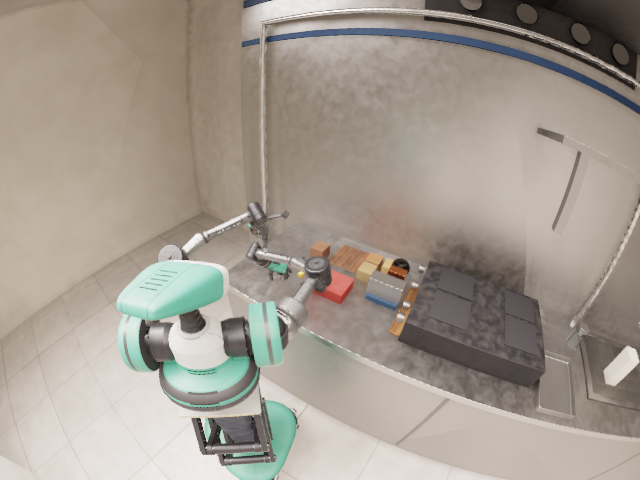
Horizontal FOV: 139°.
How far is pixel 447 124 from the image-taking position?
1.063m

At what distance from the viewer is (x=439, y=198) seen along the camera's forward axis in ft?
4.115

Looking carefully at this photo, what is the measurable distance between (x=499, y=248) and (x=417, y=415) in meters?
0.947

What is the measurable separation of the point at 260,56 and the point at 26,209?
110.48 inches

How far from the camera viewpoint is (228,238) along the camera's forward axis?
3.255 m

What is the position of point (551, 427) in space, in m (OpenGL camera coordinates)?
(0.970, -0.786, -0.585)

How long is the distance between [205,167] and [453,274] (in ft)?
10.909

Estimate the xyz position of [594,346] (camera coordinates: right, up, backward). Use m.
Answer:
(1.582, -0.614, -0.822)

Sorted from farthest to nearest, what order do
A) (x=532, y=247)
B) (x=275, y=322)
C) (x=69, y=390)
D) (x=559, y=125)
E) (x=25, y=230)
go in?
(x=25, y=230) → (x=69, y=390) → (x=532, y=247) → (x=559, y=125) → (x=275, y=322)

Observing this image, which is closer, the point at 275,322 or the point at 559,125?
the point at 275,322

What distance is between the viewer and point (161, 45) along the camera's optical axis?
2.180m

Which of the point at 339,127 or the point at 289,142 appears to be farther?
the point at 289,142

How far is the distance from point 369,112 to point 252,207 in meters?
0.824

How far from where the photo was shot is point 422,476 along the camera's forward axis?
108.3cm

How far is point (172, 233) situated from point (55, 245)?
5.511 feet

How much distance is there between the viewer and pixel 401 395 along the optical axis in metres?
0.986

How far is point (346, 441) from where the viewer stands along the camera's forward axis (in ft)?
4.387

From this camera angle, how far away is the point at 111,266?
2.583 meters

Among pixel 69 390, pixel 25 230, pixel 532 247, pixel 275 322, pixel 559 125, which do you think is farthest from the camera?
pixel 25 230

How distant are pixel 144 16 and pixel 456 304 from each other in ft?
13.120

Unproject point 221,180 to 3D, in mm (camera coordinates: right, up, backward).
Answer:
(-1304, 788, -3257)

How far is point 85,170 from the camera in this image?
6.658 ft

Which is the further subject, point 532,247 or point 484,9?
point 532,247
